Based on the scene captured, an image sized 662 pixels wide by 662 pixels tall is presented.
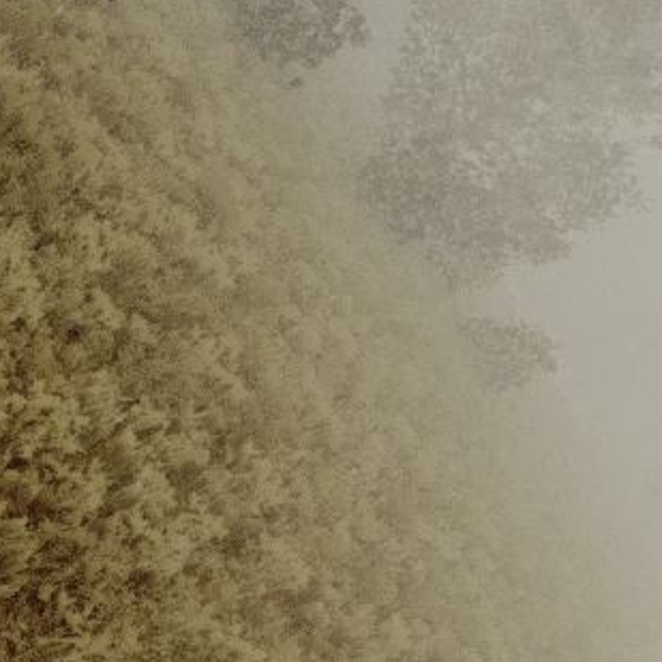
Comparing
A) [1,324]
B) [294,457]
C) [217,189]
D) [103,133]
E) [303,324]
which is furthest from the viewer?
[303,324]

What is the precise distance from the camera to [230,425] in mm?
7303

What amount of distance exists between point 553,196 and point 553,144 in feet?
4.84

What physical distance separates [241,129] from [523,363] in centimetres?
1215

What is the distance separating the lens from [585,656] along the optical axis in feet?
47.5

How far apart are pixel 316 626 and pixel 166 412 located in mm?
2351

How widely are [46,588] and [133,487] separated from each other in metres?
1.34

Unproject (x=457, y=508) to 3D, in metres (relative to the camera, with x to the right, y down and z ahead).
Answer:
(2.01, 3.04, 12.10)

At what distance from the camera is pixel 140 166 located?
7.86 meters

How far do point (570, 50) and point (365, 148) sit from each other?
20.0 ft

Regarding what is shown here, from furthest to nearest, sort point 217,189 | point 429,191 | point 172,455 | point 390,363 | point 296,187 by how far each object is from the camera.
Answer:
point 429,191, point 390,363, point 296,187, point 217,189, point 172,455

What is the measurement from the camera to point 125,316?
6.78 metres

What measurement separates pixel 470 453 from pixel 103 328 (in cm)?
1005

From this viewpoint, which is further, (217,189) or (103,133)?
(217,189)

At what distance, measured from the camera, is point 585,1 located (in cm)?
1828

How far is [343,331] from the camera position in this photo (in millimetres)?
10796

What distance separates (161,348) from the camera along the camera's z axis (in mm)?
6631

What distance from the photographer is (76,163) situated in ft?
21.9

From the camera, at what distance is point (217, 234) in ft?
30.2

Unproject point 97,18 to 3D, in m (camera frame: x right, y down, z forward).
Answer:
(-3.12, -4.12, 8.82)

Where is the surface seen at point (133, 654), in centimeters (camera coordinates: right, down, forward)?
(-128, 211, 420)

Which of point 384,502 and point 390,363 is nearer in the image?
point 384,502

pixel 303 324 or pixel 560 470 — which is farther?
pixel 560 470
